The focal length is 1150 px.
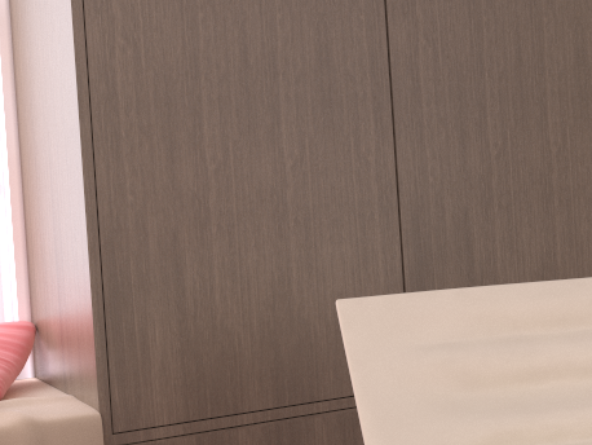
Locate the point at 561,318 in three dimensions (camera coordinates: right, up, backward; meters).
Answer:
(0.42, -0.15, -1.80)

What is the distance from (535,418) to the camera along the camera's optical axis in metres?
1.71

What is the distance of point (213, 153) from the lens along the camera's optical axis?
238 centimetres

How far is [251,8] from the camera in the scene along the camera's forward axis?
7.93 ft

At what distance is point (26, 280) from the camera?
282 centimetres

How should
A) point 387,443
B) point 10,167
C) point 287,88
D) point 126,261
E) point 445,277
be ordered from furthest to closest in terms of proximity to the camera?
point 10,167 > point 445,277 > point 287,88 > point 126,261 > point 387,443

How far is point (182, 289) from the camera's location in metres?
2.35

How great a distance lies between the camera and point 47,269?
2619mm

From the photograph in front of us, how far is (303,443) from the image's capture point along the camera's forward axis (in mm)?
2455

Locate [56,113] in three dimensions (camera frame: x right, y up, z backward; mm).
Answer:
(-503, 230, -2436)

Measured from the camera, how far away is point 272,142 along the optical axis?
243 centimetres

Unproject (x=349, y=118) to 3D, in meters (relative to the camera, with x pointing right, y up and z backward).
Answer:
(0.12, 0.23, -2.51)

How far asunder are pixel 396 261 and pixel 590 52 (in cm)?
75

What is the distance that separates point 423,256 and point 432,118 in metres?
0.32

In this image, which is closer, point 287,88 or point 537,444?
point 537,444

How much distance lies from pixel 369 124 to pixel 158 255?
56 cm

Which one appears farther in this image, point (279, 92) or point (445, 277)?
point (445, 277)

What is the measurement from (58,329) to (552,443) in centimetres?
124

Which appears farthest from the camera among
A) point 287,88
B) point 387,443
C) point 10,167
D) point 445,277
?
point 10,167

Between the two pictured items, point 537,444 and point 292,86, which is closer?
point 537,444

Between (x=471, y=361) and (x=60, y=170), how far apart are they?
1.09 m

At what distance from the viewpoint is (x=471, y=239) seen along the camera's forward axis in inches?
104

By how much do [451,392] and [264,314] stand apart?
30.3 inches
